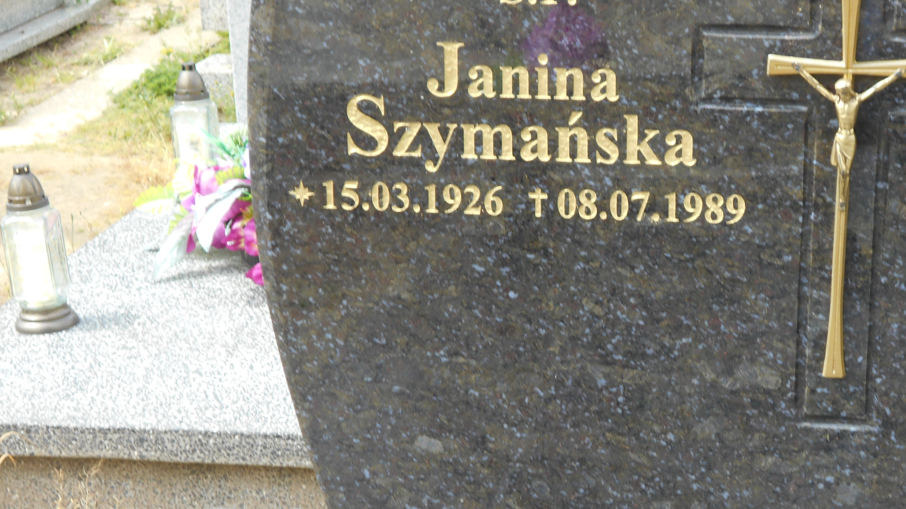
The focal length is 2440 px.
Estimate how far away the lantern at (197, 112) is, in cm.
508.0
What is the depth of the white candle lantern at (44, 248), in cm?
420.0
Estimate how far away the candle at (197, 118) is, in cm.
508.0
